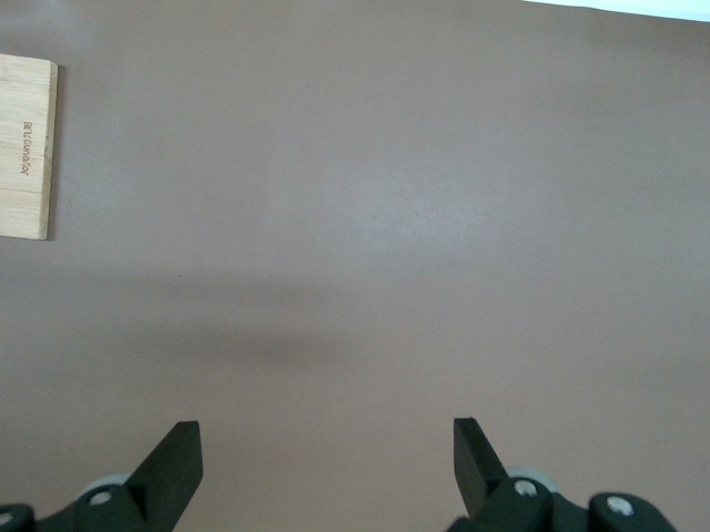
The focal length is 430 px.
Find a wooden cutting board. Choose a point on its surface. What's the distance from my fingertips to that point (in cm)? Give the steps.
Where the fingertips would meet: at (329, 423), depth ≈ 16.4 cm
Wooden cutting board: at (28, 80), depth ≈ 55.9 cm
Ahead = object depth − fingertip depth = 55.9 − 16.4 = 39.5 cm
Right of the fingertips ≈ -42.2 cm
Down from the fingertips ≈ -30.6 cm
Distance = √(ahead² + right² + down²) = √(39.5² + (-42.2)² + (-30.6)²) = 65.4 cm
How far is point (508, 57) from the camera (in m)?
0.60
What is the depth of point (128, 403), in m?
0.60
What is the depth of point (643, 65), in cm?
60.3
